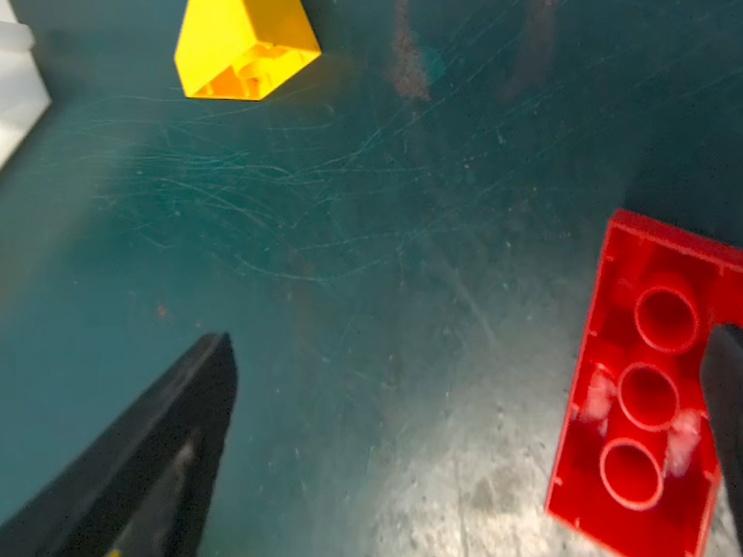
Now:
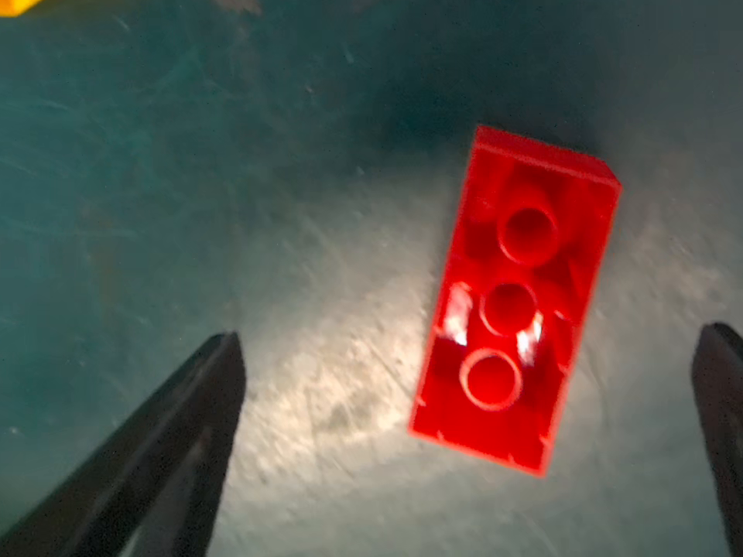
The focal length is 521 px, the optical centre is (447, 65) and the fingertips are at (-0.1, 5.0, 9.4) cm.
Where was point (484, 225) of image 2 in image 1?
[622, 306]
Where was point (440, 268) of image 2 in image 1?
[579, 348]
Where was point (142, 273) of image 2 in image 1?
[328, 317]
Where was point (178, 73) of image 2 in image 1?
[365, 147]
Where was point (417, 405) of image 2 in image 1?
[553, 484]
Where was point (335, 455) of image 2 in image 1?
[478, 532]
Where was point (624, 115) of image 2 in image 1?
out of view
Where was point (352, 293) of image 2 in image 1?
[498, 365]
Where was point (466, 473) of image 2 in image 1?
out of view
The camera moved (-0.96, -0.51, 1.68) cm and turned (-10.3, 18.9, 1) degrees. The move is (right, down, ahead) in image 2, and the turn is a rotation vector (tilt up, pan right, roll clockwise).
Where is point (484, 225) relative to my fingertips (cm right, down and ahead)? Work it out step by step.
Match in image 1: (622, 306)
Lens distortion: small
Corrected for the turn = (622, 306) rotated by (10.3, -18.9, -1) degrees = (442, 189)
Parallax in x = 442 - 484 = -42 px
Pixels from centre = 442 - 447 = -5 px
Depth = (focal length * move right - pixels from centre * move ahead) / parallax = (521 * (-0.96) - (-5) * 1.68) / (-42) = (-500.16 - (-8.4)) / (-42) = -491.76 / (-42) = 11.7 cm
Right of the camera ≈ 0.8 cm
Down from the camera ≈ 3.4 cm
Offset = (right, down, depth) - fingertips = (0.8, 3.4, 11.7) - (-0.1, 5.0, 9.4) = (0.9, -1.6, 2.3) cm
Would the fingertips close on that exact spot? no
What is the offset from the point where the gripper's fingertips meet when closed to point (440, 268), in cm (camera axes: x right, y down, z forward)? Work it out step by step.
Match in image 1: (579, 348)
Lens distortion: small, but non-square pixels can throw off triangulation
Depth by eye ≈ 13.5 cm
Right of the camera ≈ -0.2 cm
Down from the camera ≈ 5.0 cm
Offset = (right, down, depth) - fingertips = (-0.2, 5.0, 13.5) - (-0.1, 5.0, 9.4) = (-0.1, 0.0, 4.1) cm
Would the fingertips close on that exact spot? no
